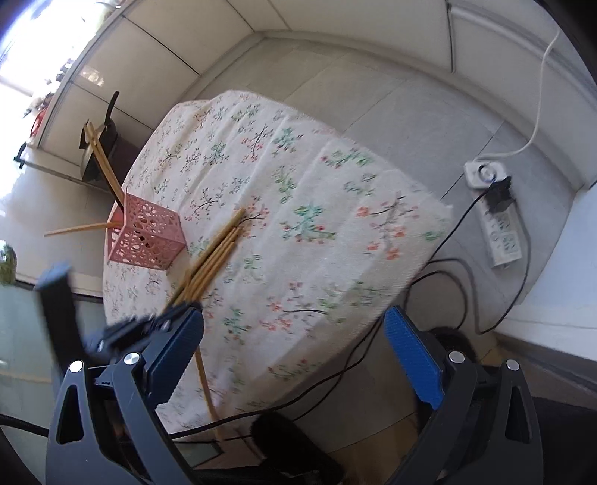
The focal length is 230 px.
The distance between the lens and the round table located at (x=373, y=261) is 18.0 cm.
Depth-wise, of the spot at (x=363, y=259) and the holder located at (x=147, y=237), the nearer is the spot at (x=363, y=259).
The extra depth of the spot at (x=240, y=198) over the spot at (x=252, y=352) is 5.2 cm.
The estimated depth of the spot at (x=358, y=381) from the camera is 39.1 cm.
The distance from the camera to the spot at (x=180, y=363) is 8.0 cm.
